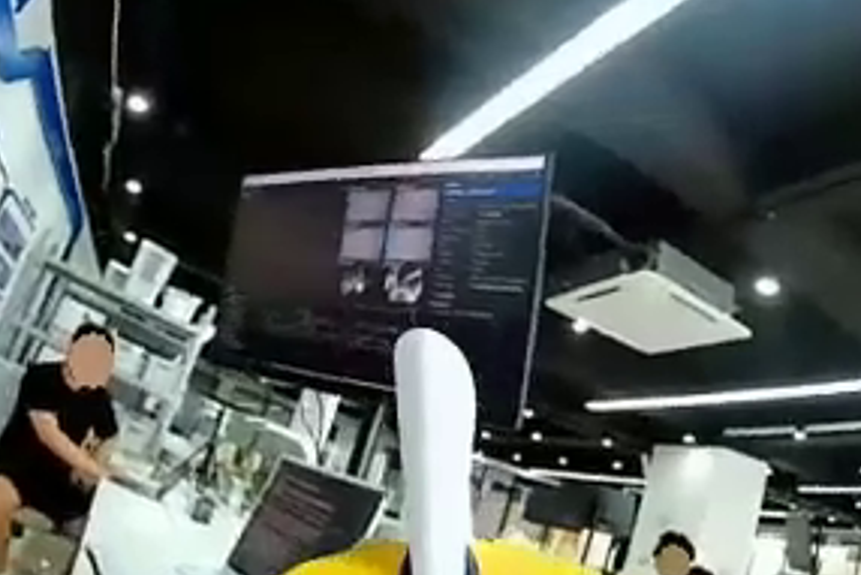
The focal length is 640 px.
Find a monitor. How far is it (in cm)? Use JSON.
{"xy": [350, 257], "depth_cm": 97.0}
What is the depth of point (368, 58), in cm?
294.9
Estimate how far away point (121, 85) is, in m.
3.72
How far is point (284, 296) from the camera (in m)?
1.03
